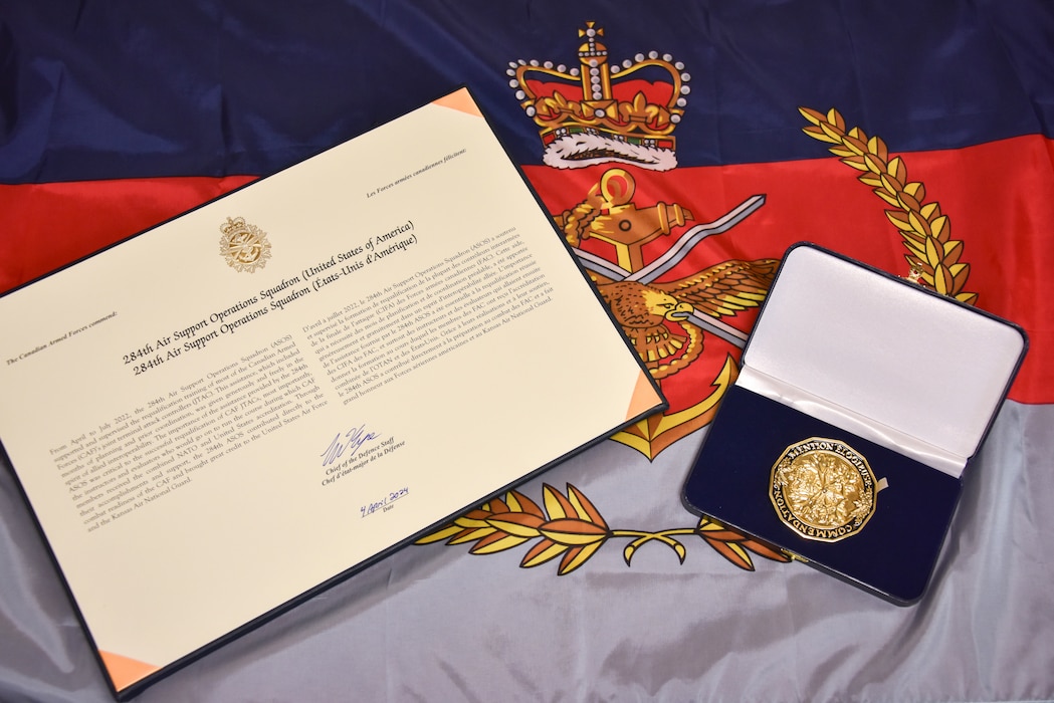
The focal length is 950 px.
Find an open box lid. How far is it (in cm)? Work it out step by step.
Pixel: (882, 357)
Endpoints: (762, 312), (1001, 403)
Size in pixels = √((1001 - 762)² + (403 - 312)²) = 256 px
True size ≈ 13.9 cm
Depth = focal length × true size / size in pixels = 950 × 13.9 / 256 = 51.6 cm
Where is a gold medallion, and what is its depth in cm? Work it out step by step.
Pixel: (823, 489)
Endpoints: (773, 466), (874, 512)
Size in pixels = √((874 - 773)² + (512 - 466)²) = 111 px
True size ≈ 5.8 cm
Depth = focal length × true size / size in pixels = 950 × 5.8 / 111 = 49.6 cm
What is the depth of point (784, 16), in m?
0.598
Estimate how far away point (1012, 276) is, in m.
0.548
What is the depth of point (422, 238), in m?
0.523
